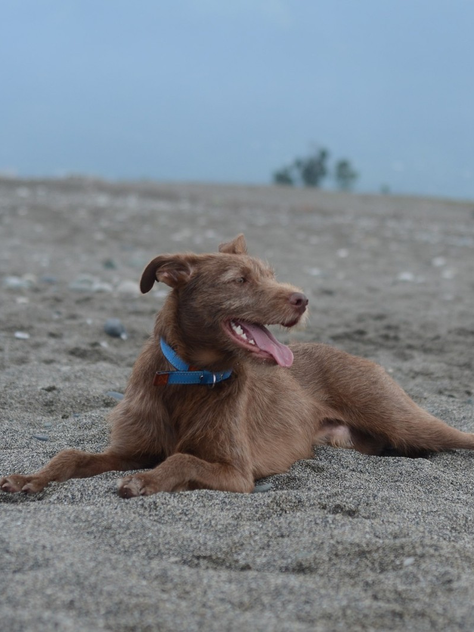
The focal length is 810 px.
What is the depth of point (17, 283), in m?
9.102
